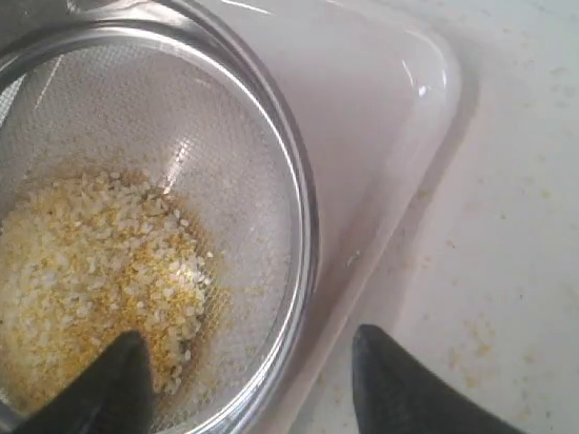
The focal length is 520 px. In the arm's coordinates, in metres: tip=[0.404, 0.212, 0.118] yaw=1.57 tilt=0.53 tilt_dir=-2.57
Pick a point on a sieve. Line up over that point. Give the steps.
Sieve: pixel (27, 90)
Where the gripper would land: (309, 335)
Error right in the image ≈ -0.130 m
Error up in the image ≈ 0.107 m
Image right, in the arm's axes = (cos(yaw), sin(yaw)) = (cos(1.57), sin(1.57)) = (0.001, 1.000)
Image up, in the arm's axes = (-sin(yaw), cos(yaw)) = (-1.000, 0.001)
Move = error right * image right + error up * image up = -0.130 * (0.001, 1.000) + 0.107 * (-1.000, 0.001) = (-0.107, -0.130) m
New position = tip + move = (0.404, 0.212) + (-0.107, -0.130) = (0.297, 0.082) m
Distance to move = sqrt((-0.107)^2 + (-0.130)^2) = 0.168 m
Lined up before moving (within 0.02 m)? 0.168 >= 0.02, so no
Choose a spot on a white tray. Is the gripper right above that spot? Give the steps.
White tray: pixel (366, 78)
Where the gripper would land: (309, 335)
Error right in the image ≈ 0.022 m
Error up in the image ≈ 0.108 m
Image right, in the arm's axes = (cos(yaw), sin(yaw)) = (cos(1.57), sin(1.57)) = (0.001, 1.000)
Image up, in the arm's axes = (-sin(yaw), cos(yaw)) = (-1.000, 0.001)
Move = error right * image right + error up * image up = 0.022 * (0.001, 1.000) + 0.108 * (-1.000, 0.001) = (-0.108, 0.022) m
New position = tip + move = (0.404, 0.212) + (-0.108, 0.022) = (0.296, 0.234) m
Distance to move = sqrt((-0.108)^2 + 0.022^2) = 0.110 m
Lined up (within 0.02 m)? 0.110 >= 0.02, so no
